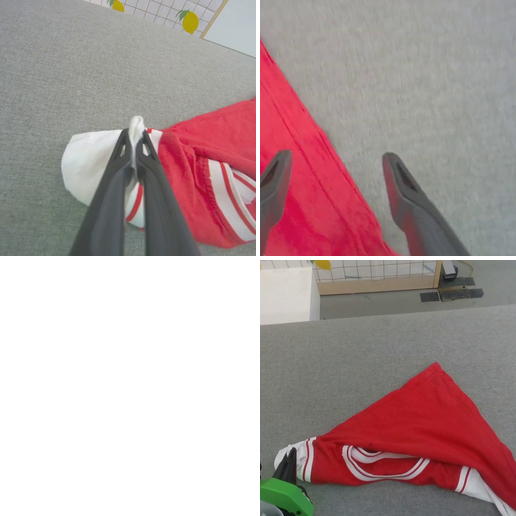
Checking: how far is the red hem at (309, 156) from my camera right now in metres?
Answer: Roughly 0.152 m.
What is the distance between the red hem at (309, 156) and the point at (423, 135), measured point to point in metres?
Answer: Roughly 0.076 m.
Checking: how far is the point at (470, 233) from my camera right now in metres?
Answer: Roughly 0.141 m.
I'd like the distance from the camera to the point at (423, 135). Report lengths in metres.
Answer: Roughly 0.156 m.
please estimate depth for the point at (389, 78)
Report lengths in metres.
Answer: Roughly 0.167 m.
